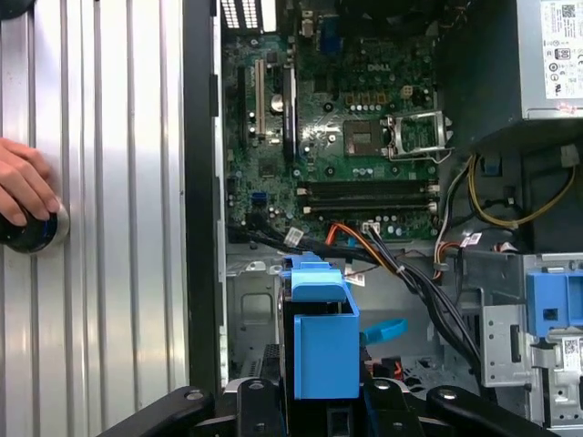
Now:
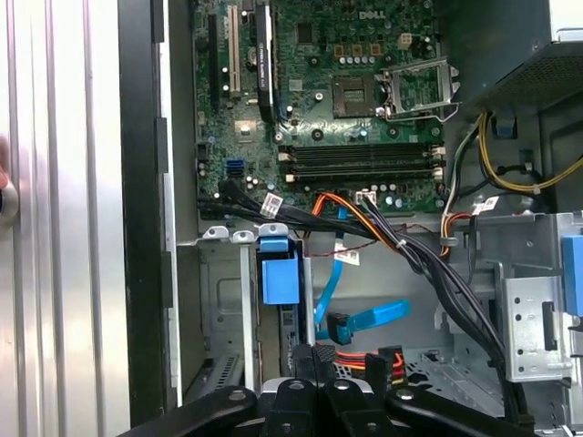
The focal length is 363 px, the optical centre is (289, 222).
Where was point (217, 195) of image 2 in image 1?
[243, 223]
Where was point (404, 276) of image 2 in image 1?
[402, 294]
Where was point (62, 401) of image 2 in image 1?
[104, 396]
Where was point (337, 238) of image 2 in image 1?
[347, 264]
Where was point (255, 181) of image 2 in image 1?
[277, 211]
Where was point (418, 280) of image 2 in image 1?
[413, 299]
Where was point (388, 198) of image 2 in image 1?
[390, 227]
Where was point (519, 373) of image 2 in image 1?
[491, 380]
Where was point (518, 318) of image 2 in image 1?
[491, 337]
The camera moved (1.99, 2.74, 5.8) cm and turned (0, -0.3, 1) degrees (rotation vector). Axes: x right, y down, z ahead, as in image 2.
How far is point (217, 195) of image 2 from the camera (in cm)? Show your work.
In image 1: (243, 223)
Lens distortion: small
Without the rotation = (243, 223) rotated by (0, 0.3, -1) degrees = (245, 224)
Shift in y = 224 - 195 = 29 px
Pixels from centre = 224 - 222 = 2 px
Depth = (focal length * move down - pixels from centre * move ahead) / shift = (363 * 2.74 - 2 * 5.8) / 29 = (994.62 - 11.6) / 29 = 983.02 / 29 = 33.9 cm
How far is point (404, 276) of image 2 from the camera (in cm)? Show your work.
In image 1: (402, 294)
Lens distortion: small
Without the rotation = (402, 294) rotated by (0, 0.3, -1) degrees = (405, 292)
Shift in y = 292 - 276 = 16 px
Pixels from centre = 292 - 222 = 70 px
Depth = (focal length * move down - pixels from centre * move ahead) / shift = (363 * 2.74 - 70 * 5.8) / 16 = (994.62 - 406) / 16 = 588.62 / 16 = 36.8 cm
